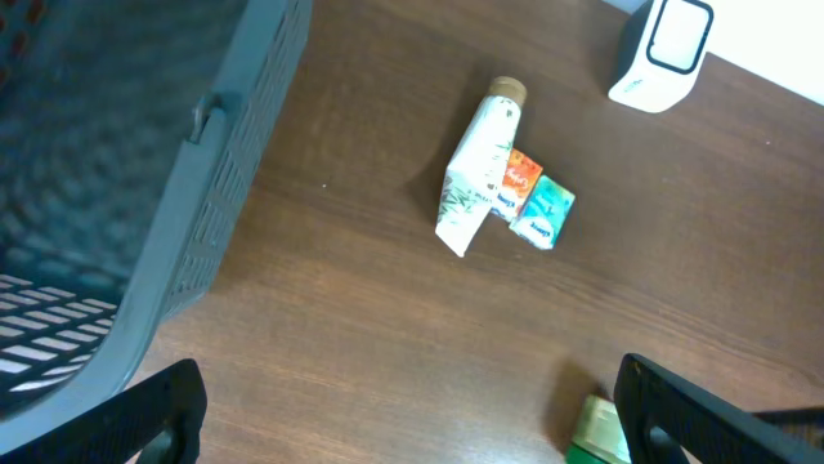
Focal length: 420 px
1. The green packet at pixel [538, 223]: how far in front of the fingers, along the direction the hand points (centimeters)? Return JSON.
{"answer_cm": 37.3}
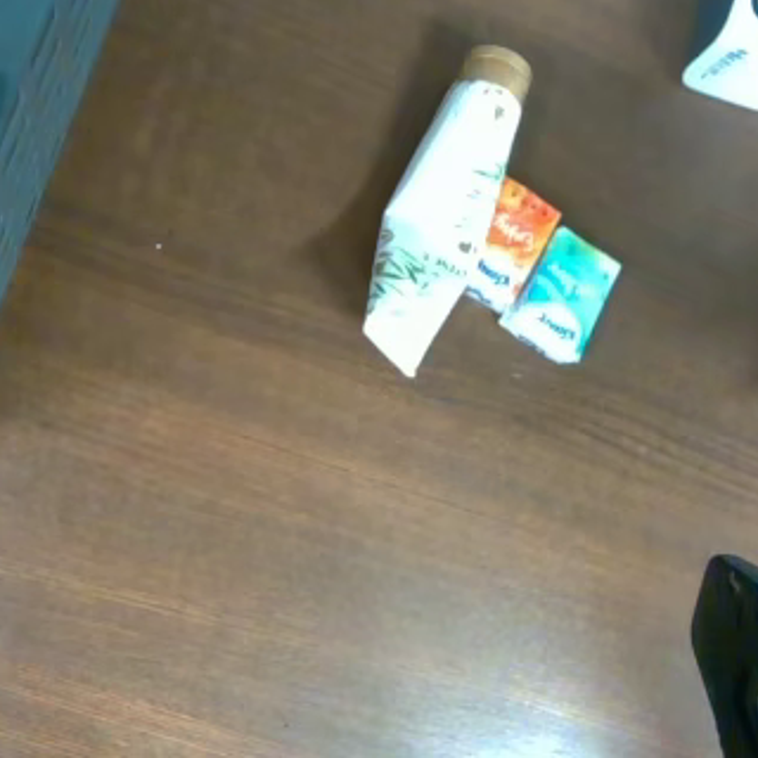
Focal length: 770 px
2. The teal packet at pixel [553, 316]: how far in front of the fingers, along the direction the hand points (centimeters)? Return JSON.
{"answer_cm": 37.2}
